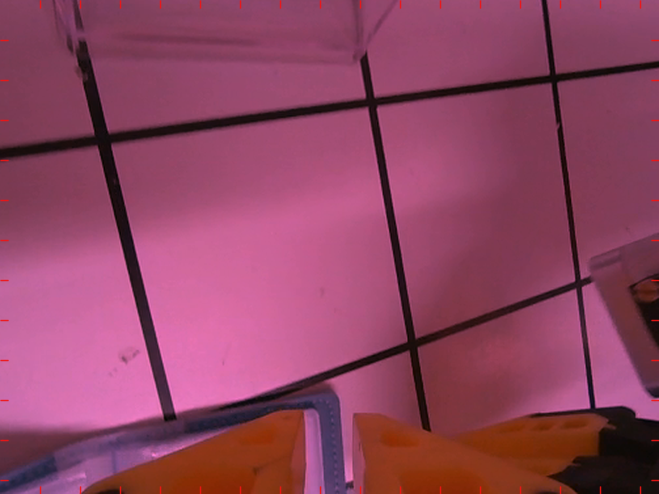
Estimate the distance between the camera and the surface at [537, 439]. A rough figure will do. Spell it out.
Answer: eighteen centimetres
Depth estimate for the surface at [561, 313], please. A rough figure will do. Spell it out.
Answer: twenty-five centimetres
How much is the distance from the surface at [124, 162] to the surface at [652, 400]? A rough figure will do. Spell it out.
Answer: twenty-nine centimetres
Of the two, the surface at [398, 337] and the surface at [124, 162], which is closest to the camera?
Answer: the surface at [124, 162]
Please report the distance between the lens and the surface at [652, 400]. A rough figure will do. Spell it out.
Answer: twenty-nine centimetres
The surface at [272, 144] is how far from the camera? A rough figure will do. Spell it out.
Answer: nineteen centimetres
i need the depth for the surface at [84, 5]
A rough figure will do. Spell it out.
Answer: sixteen centimetres
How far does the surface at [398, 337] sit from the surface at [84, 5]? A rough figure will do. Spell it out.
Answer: sixteen centimetres
